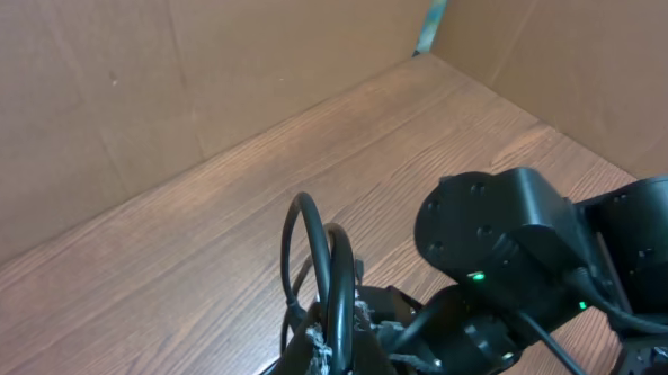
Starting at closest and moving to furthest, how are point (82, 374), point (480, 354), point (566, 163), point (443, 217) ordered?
1. point (443, 217)
2. point (480, 354)
3. point (82, 374)
4. point (566, 163)

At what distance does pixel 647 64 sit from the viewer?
732 mm

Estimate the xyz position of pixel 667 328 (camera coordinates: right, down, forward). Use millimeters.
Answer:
(162, 68, 172)

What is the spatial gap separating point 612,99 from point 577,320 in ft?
1.694

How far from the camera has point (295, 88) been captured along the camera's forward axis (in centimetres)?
78.8

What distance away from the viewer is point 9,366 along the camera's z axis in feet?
1.556

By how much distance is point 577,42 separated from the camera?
31.71 inches

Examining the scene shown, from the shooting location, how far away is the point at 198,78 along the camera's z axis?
60.4cm

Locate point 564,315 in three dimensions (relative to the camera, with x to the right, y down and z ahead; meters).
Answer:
(0.137, 0.076, 0.211)

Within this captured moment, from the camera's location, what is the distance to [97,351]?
0.494 metres

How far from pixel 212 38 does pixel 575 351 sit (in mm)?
759

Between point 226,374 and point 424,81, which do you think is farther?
point 424,81

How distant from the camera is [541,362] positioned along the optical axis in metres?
0.552

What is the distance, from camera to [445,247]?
0.192 metres

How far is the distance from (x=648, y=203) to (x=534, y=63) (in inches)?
32.97

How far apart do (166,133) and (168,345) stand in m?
0.338

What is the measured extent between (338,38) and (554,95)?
1.825 feet

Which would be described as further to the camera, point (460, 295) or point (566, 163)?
point (566, 163)

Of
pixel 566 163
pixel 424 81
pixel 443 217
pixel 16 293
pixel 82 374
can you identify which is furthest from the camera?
pixel 424 81

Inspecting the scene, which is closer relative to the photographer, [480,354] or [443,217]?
[443,217]

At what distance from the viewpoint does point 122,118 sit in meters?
0.552

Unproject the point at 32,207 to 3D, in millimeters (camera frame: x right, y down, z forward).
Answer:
(-442, 30, 538)

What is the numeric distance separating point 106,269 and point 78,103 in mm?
252
